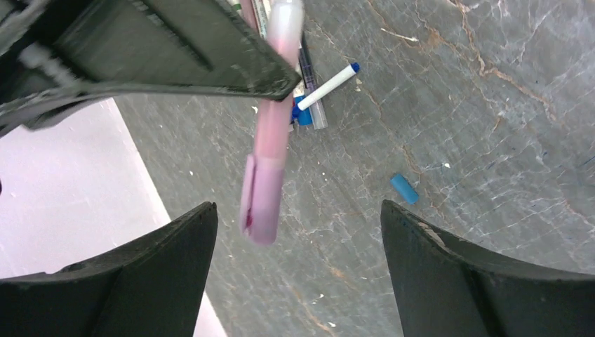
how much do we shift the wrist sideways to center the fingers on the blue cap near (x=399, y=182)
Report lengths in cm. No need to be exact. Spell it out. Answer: right: ten centimetres
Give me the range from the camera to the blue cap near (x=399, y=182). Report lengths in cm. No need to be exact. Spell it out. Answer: twenty-nine centimetres
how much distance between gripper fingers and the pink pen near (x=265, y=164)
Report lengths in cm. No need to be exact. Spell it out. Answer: three centimetres
